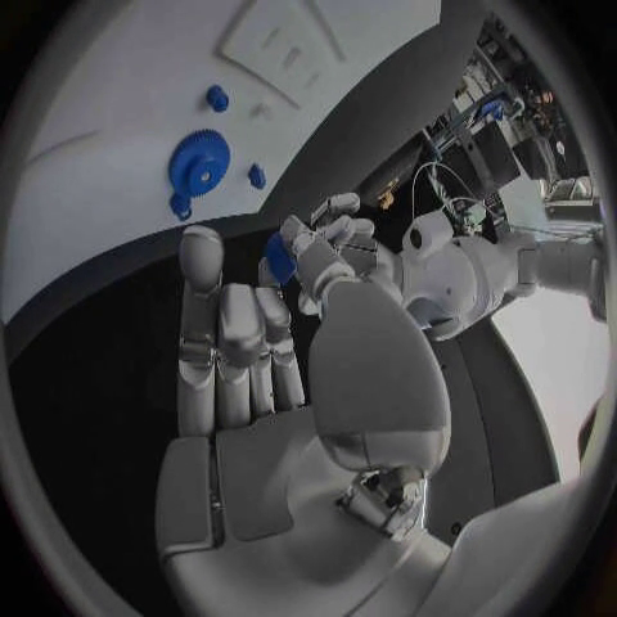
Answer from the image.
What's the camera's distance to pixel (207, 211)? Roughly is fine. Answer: about 20 centimeters
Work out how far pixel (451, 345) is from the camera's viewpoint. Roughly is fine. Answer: about 171 centimeters
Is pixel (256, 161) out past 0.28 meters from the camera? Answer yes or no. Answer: no
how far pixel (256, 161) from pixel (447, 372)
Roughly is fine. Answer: about 242 centimeters
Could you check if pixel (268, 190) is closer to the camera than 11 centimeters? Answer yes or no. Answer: no
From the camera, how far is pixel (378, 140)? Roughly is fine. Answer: about 33 centimeters
